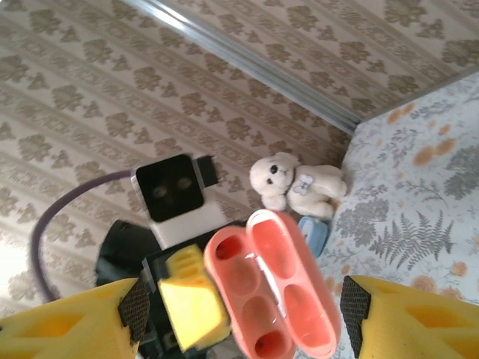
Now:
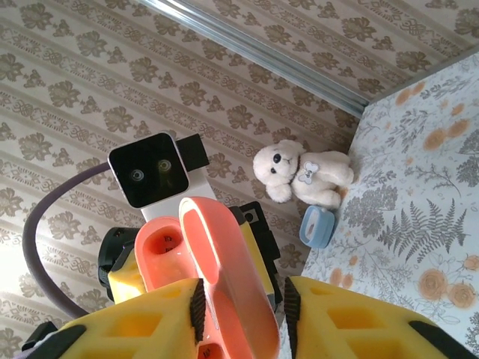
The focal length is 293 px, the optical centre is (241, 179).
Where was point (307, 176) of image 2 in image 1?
[302, 187]
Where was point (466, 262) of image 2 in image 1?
[453, 269]
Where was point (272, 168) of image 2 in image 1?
[269, 179]
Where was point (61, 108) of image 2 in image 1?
[64, 111]
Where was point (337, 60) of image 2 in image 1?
[333, 79]
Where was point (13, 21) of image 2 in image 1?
[21, 25]
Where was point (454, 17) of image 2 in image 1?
[441, 47]
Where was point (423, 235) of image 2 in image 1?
[413, 244]
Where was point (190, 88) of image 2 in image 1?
[191, 98]
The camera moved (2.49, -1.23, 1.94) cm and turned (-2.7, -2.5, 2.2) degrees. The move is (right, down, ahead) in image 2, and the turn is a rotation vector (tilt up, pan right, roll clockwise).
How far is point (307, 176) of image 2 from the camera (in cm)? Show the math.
Same point in image 1: (302, 187)
Lens distortion: small
Corrected for the turn = (302, 187) rotated by (2.7, 2.5, -2.2) degrees = (315, 171)
Parallax in x = 315 - 307 = 8 px, too small to triangulate
Depth by eye ≈ 67.5 cm
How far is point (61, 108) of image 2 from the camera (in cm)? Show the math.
Same point in image 1: (64, 111)
Lens distortion: small
Corrected for the turn = (64, 111) rotated by (2.7, 2.5, -2.2) degrees = (76, 105)
Parallax in x = 76 - 61 = 15 px
Pixels from centre = 76 - 241 = -165 px
Depth = (focal length × move right - pixels from centre × move ahead) / parallax = (293 × 2.49 - (-165) × 1.94) / 15 = (729.57 - (-320.1)) / 15 = 1049.67 / 15 = 70.0 cm
